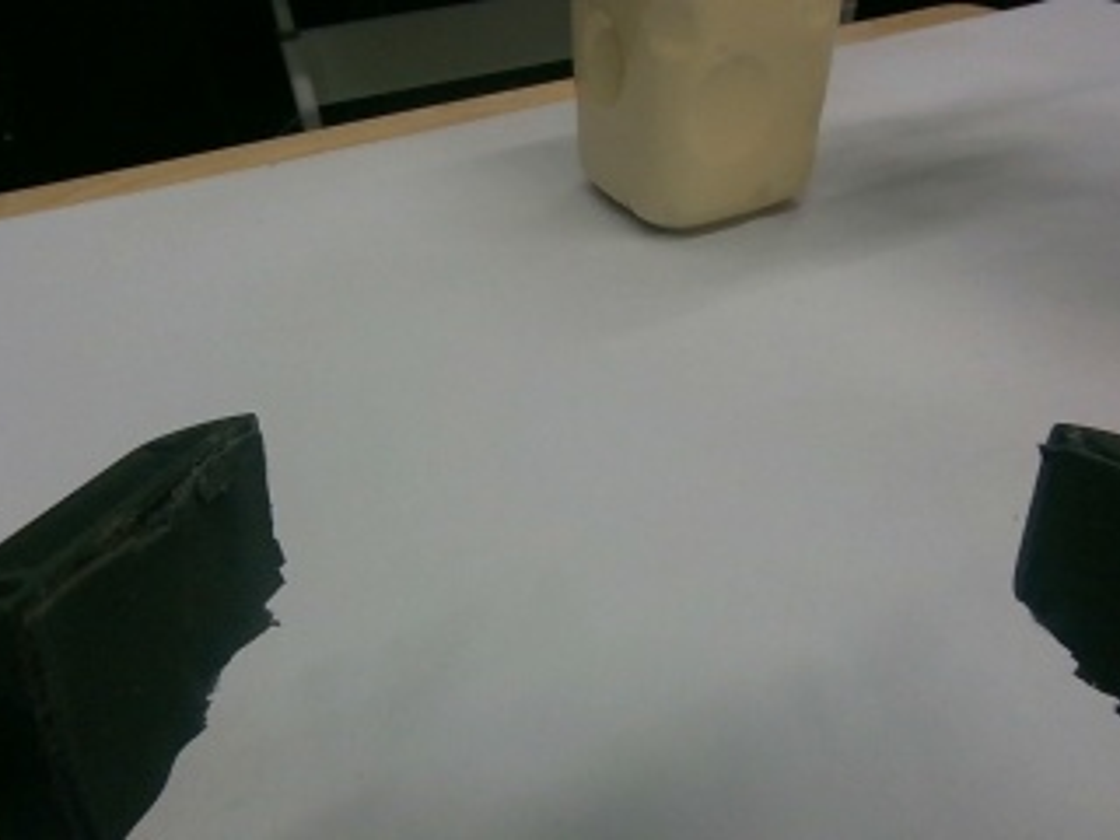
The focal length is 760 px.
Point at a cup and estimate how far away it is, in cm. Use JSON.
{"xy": [701, 106], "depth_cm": 27.3}
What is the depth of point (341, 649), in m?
0.173
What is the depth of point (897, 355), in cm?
24.6
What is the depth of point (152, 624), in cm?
6.9
